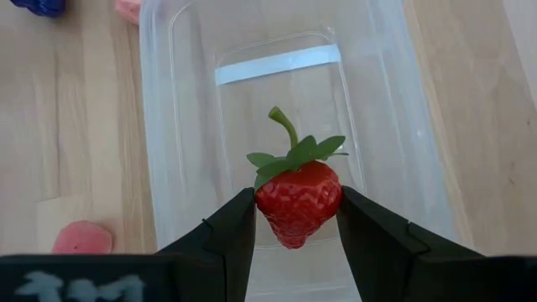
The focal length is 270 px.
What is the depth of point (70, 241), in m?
0.165
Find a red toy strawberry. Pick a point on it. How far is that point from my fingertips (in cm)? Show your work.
Where the fingertips would meet: pixel (295, 198), depth ≈ 10.9 cm
Red toy strawberry: pixel (297, 183), depth ≈ 9.2 cm
Ahead = object depth − fingertip depth = 9.2 − 10.9 = -1.7 cm
Right of the fingertips ≈ -0.1 cm
Down from the fingertips ≈ -0.8 cm
Distance = √(ahead² + right² + down²) = √((-1.7)² + (-0.1)² + (-0.8)²) = 1.9 cm
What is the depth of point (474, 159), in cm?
15.1
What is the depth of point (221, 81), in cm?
18.2
